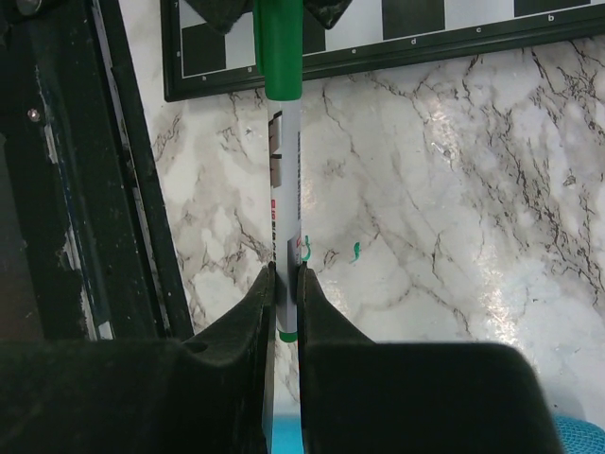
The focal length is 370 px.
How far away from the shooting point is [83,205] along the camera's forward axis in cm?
32.6

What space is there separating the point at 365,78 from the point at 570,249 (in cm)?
16.4

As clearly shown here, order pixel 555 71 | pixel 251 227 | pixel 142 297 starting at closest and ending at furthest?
1. pixel 555 71
2. pixel 251 227
3. pixel 142 297

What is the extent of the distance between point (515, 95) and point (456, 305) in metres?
0.133

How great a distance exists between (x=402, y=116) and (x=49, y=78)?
0.313 meters

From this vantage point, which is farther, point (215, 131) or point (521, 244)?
point (215, 131)

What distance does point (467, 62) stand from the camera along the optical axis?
229 mm

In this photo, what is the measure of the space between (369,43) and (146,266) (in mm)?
241

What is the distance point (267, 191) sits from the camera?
0.892 feet

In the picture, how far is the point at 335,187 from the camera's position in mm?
257

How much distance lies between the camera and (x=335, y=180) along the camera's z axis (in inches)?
10.10

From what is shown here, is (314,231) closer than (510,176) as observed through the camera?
No

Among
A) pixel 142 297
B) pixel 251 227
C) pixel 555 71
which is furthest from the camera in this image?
pixel 142 297

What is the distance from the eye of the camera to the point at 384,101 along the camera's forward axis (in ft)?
0.803

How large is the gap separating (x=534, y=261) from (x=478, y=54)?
12.6 centimetres

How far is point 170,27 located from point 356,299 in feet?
0.775

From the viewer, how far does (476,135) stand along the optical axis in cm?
22.9

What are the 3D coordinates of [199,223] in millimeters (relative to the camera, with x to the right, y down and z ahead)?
(-82, -4, 290)

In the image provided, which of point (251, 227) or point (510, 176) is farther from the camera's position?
point (251, 227)

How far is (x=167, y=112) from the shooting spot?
0.296 m

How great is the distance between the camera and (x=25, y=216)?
34.4cm

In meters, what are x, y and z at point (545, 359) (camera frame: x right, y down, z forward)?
(0.145, 0.079, 0.221)

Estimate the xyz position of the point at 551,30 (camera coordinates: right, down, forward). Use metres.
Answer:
(0.132, -0.106, 0.197)
